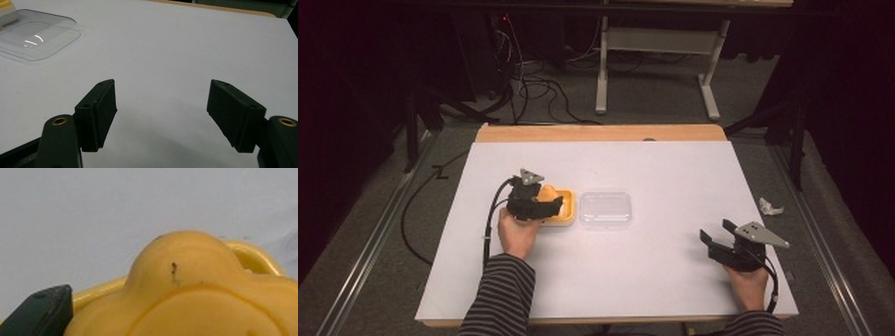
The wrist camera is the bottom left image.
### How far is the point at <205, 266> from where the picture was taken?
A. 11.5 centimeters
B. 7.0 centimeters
B

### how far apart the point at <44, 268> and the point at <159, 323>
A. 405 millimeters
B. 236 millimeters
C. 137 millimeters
C

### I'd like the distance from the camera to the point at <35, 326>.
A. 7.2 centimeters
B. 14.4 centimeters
A

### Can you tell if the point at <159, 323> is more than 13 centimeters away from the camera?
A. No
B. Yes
A

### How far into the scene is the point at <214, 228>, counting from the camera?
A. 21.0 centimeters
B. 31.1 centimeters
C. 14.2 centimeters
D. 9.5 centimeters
A

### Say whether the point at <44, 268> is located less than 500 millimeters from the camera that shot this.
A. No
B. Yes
B

